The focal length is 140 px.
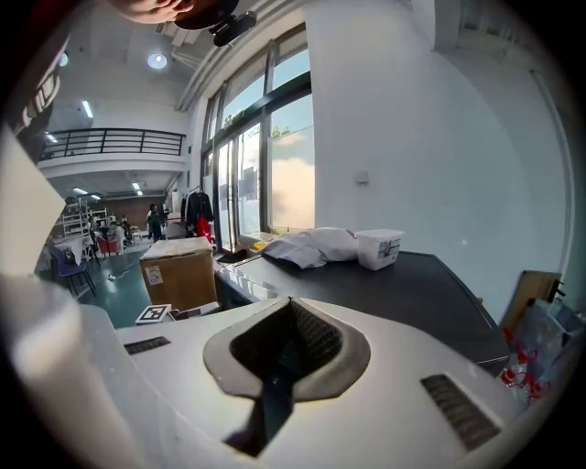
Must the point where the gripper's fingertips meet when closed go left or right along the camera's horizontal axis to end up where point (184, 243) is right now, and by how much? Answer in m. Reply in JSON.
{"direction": "left", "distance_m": 0.698}

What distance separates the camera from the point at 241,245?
1.53m

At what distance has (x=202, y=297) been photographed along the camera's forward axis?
0.65m

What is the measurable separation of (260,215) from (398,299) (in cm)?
186.6

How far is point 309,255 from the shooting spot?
0.36m

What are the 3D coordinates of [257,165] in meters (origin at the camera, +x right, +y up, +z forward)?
(-0.490, 0.960, 1.899)

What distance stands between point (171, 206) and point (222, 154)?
259.1cm

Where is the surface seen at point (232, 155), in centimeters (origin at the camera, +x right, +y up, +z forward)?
(-108.0, 138.1, 224.6)

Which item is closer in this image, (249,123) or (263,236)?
(263,236)

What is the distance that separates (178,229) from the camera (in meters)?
2.42

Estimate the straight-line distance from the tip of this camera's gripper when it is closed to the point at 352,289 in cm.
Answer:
19.9

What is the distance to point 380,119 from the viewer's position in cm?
70.0

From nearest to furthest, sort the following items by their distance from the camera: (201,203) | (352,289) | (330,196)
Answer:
(352,289), (330,196), (201,203)

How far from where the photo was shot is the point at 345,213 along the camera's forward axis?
978 mm

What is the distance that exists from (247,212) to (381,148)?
1.97 m

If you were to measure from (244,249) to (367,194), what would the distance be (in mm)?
1281

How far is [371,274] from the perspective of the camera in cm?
29.6

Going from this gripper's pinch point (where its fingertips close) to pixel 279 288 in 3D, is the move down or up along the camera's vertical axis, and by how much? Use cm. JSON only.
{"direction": "down", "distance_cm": 6.3}

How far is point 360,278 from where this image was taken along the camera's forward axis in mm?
281

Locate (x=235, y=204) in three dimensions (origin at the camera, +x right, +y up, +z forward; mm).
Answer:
(-985, 460, 2349)

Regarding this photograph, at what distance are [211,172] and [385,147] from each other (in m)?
3.28

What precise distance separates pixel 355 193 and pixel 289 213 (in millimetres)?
912

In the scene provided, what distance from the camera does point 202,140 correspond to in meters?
3.09

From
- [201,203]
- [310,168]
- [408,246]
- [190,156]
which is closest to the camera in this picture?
[408,246]

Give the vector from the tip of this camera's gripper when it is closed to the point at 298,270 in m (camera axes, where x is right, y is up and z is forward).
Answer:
(0.027, -0.050, 0.240)

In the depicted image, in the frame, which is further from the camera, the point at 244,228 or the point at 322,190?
the point at 244,228

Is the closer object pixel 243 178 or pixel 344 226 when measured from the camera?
pixel 344 226
